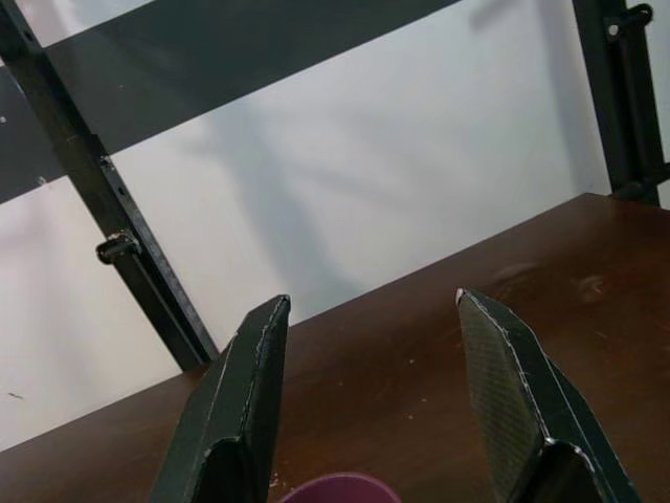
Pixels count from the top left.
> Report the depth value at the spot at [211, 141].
Roughly 29.8 inches
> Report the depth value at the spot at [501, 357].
Roughly 3.2 inches
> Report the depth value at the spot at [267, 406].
Roughly 3.1 inches
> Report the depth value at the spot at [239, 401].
Roughly 2.8 inches
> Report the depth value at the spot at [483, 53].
Roughly 31.3 inches
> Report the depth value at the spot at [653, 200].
Roughly 28.6 inches
